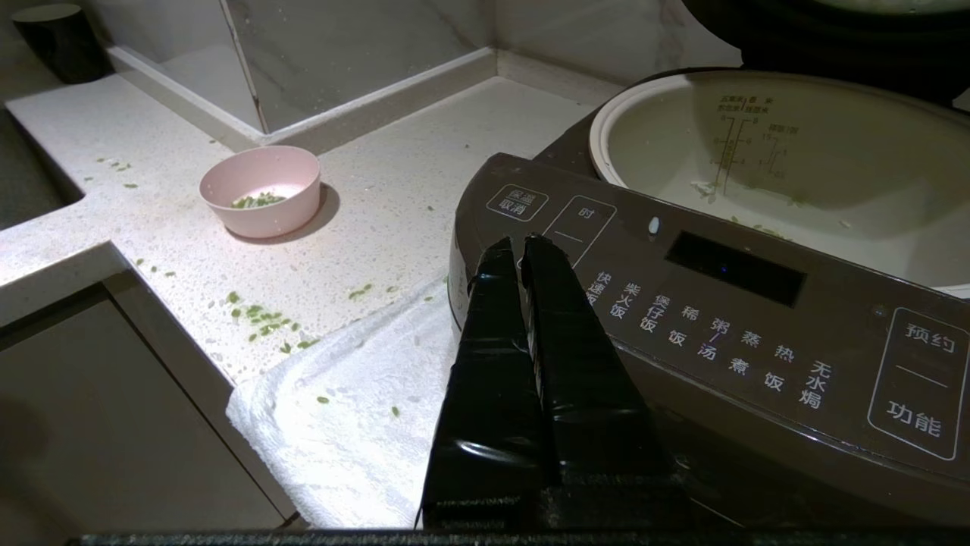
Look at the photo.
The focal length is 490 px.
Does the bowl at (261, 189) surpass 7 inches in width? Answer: no
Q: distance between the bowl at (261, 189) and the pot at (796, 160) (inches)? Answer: It's about 20.9 inches.
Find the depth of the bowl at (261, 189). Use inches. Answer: Its depth is about 21.7 inches.
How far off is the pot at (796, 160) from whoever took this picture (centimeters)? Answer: Its depth is about 38.2 centimeters.
